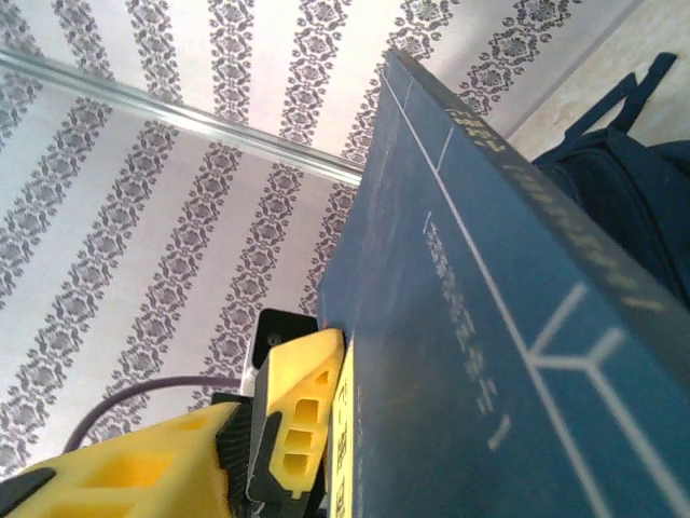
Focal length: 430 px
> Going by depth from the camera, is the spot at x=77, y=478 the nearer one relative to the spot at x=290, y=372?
yes
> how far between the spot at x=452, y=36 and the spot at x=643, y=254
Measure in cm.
44.9 cm
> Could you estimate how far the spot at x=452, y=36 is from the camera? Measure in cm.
59.0 cm
